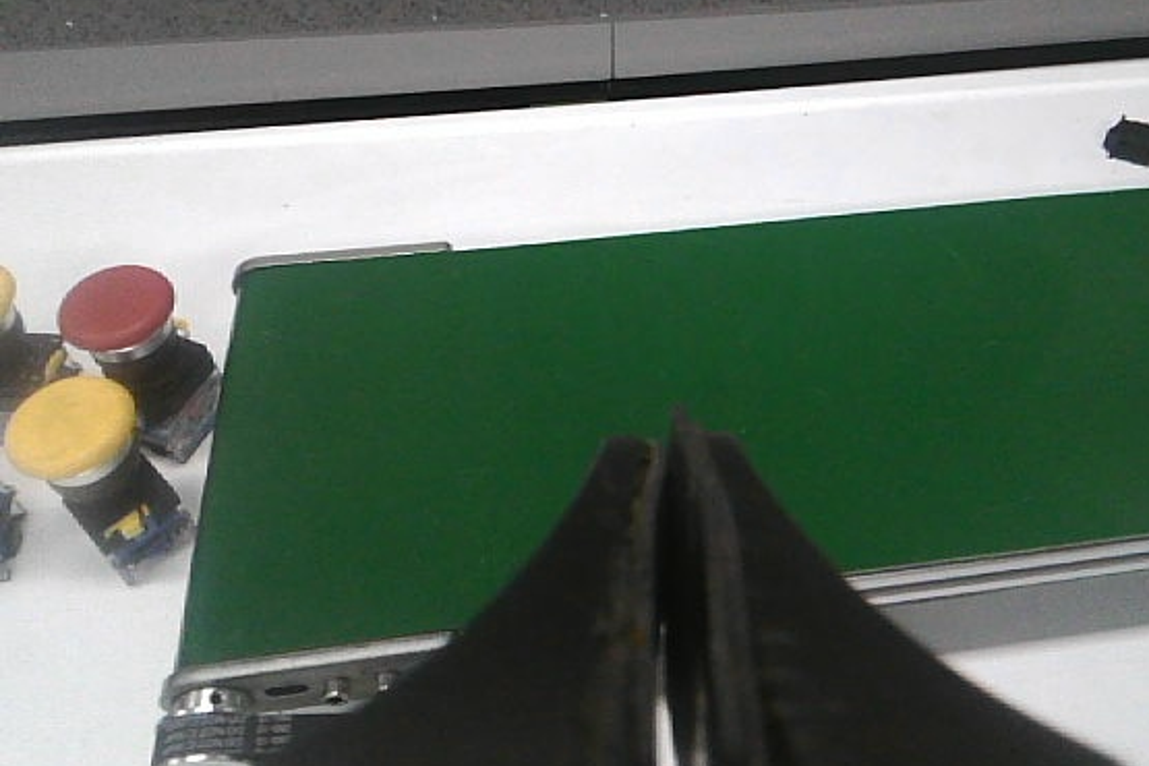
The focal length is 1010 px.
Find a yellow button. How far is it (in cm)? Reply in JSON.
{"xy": [81, 450], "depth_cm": 31.9}
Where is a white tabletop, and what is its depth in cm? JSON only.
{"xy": [624, 170], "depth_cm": 52.4}
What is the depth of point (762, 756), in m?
0.065
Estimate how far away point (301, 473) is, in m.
0.323
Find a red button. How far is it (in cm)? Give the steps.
Position in the image: (123, 326)
Endpoints: (61, 310), (172, 310)
Apparent size = 172 - 61 = 111 px
Actual size: about 3.7 cm
Distance = focal length * actual size / apparent size = 1010 * 3.7 / 111 = 33.7 cm
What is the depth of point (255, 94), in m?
0.535
